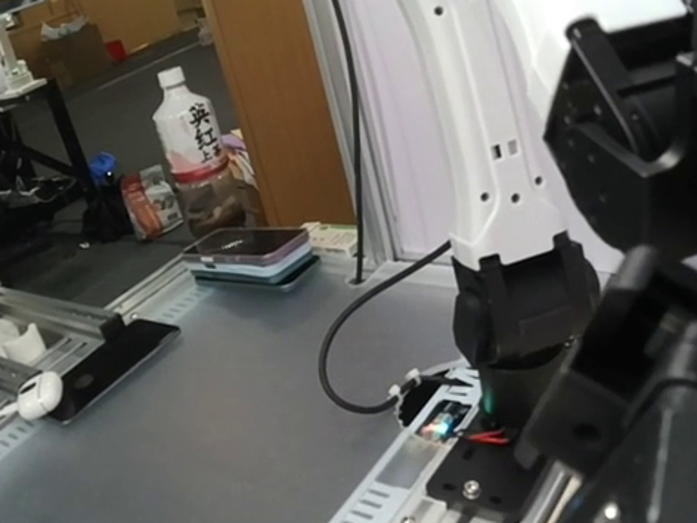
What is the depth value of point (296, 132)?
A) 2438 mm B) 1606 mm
B
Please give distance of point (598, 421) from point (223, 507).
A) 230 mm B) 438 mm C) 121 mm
B
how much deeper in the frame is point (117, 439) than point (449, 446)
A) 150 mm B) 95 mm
B
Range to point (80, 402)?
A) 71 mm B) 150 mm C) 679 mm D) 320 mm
C
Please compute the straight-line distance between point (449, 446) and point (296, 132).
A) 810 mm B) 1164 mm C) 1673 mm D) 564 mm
B
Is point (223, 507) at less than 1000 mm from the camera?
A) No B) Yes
B
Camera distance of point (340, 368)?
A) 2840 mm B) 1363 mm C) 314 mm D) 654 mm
D
